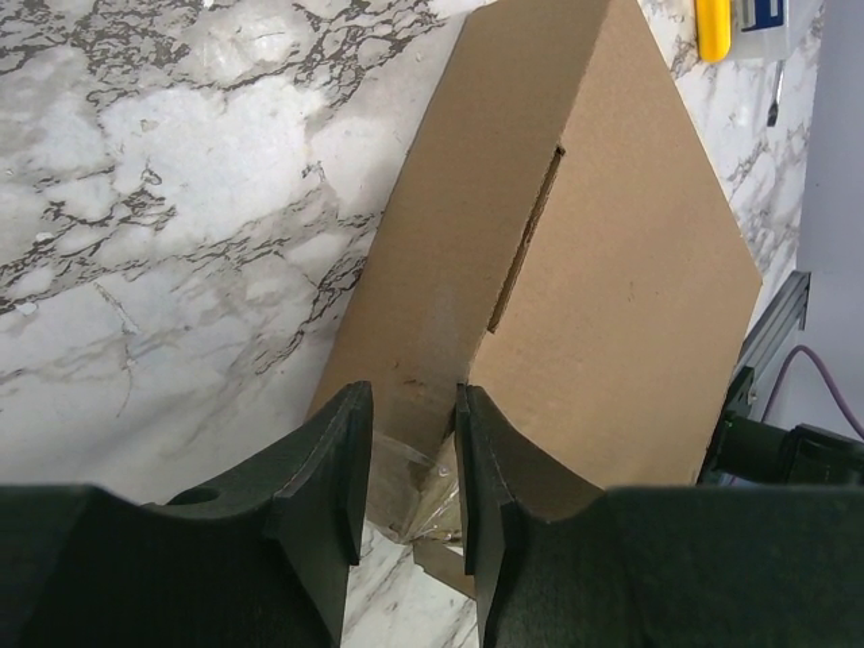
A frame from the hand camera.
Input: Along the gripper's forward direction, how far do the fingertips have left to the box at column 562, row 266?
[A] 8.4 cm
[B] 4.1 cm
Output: B
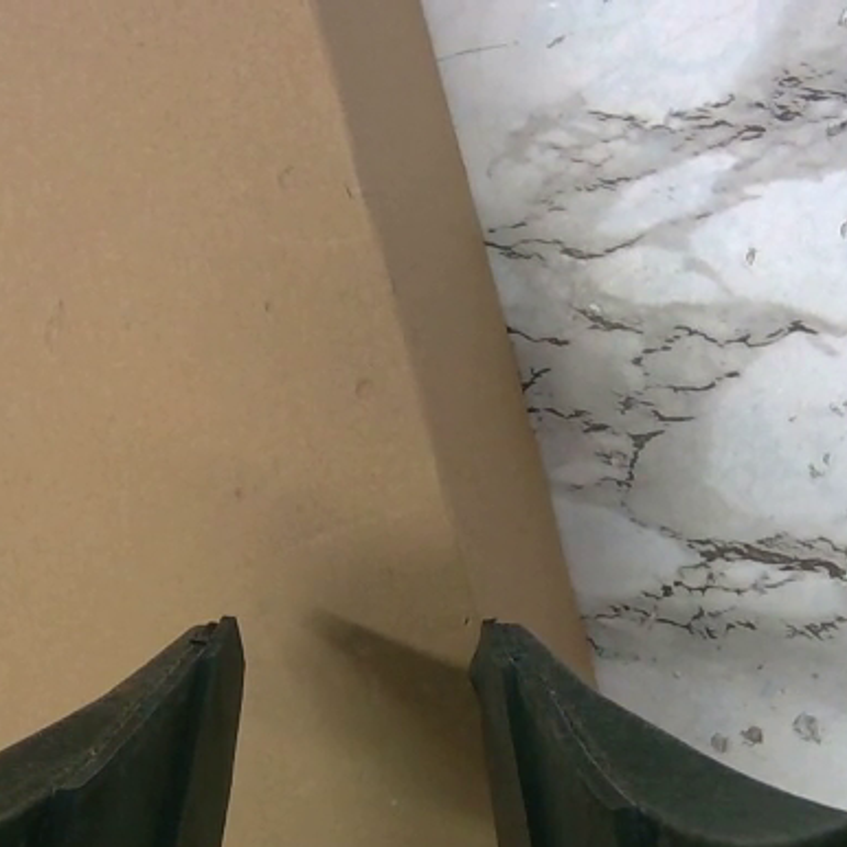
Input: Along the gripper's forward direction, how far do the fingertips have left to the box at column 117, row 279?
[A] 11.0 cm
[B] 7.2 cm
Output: B
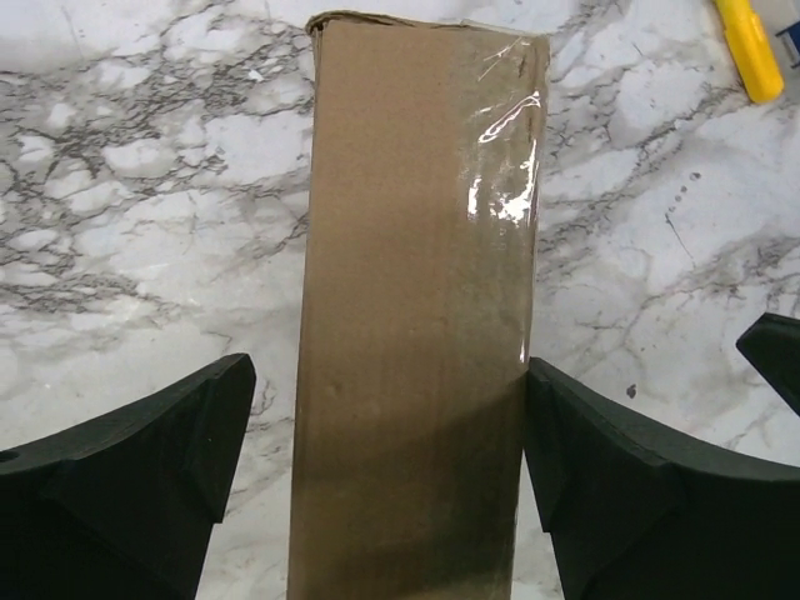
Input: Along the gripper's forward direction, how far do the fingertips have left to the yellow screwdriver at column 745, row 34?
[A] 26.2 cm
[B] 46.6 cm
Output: A
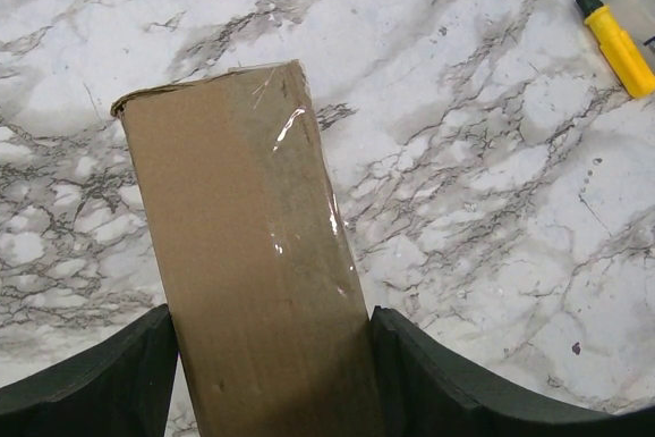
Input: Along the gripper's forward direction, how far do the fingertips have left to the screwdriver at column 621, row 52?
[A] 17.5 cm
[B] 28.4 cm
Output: B
